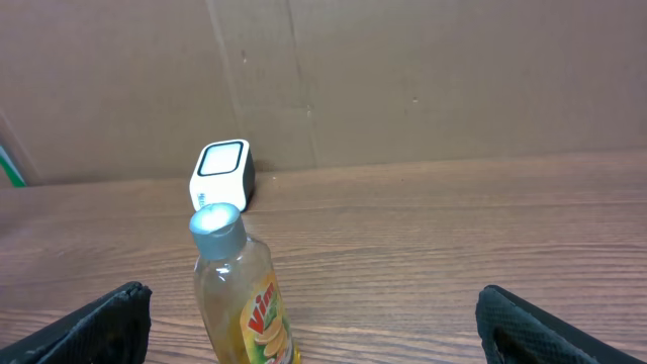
As the gripper's camera sees it, which way, up or down, to aim at the yellow dish-soap bottle at (246, 319)?
(A) up
(B) down
B
How far does the yellow dish-soap bottle at (246, 319) sit to either side of the jaws?
(A) 5.0 cm to the right
(B) 5.0 cm to the left
B
How far in front of the end effector tip, along its axis, is the yellow dish-soap bottle at (246, 319)?
(A) 8.7 cm
(B) 2.7 cm
(C) 5.9 cm
(D) 4.0 cm
A
